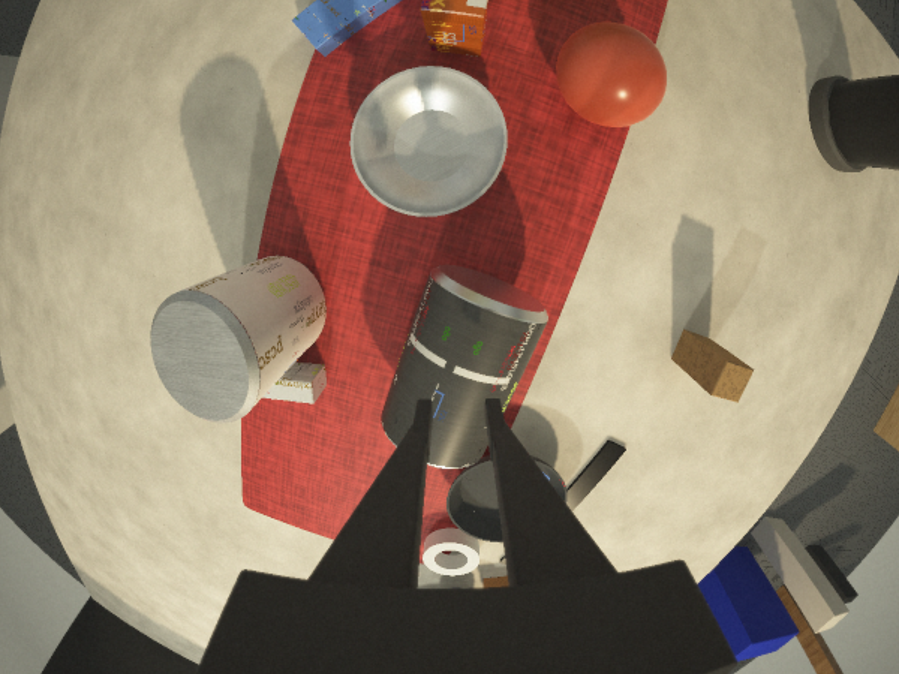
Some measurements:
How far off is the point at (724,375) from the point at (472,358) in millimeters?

approximately 167mm

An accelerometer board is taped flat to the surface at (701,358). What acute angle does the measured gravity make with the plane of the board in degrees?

approximately 0°

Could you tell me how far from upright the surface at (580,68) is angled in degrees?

approximately 37°

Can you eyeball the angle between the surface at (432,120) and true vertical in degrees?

approximately 90°

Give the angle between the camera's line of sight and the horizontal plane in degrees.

approximately 70°

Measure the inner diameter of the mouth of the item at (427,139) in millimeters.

approximately 87mm

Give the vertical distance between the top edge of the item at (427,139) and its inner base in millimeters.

approximately 26mm

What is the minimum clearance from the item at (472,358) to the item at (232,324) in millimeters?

approximately 60mm

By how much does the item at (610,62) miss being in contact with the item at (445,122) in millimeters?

approximately 38mm

